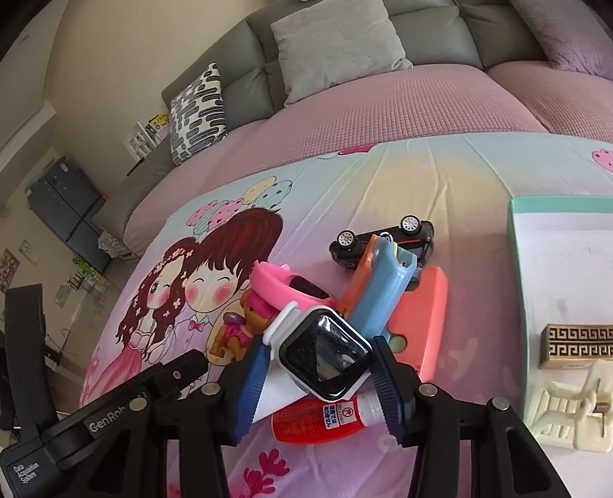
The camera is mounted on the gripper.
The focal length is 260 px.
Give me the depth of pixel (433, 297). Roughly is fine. approx. 0.13 metres
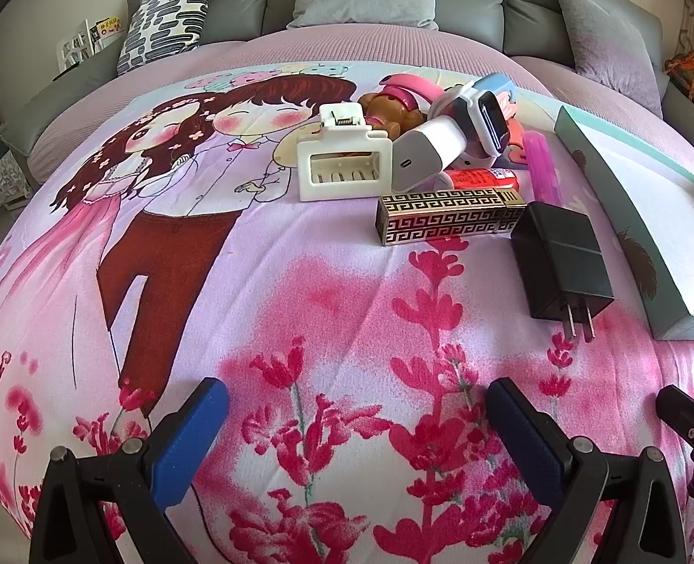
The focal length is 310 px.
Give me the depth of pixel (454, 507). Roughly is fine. approx. 0.08 metres
